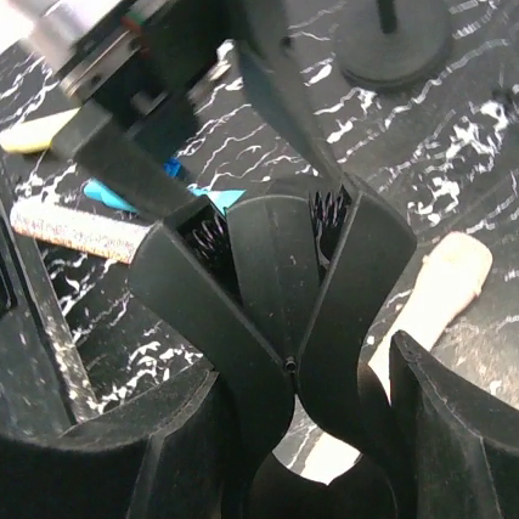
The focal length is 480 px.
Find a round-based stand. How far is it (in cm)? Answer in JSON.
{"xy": [377, 60], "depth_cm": 44.6}
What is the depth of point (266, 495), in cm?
12.5
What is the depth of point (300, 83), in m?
0.23
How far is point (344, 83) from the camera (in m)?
0.47
